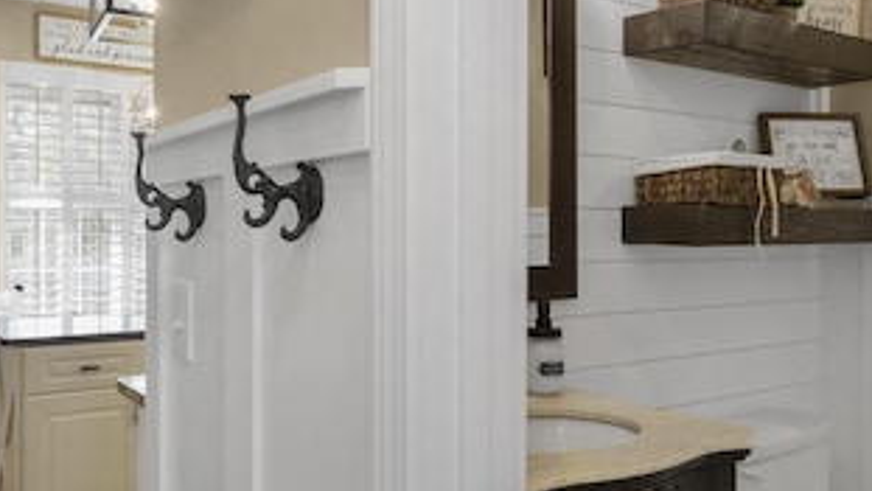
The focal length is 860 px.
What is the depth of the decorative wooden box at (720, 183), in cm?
188.8
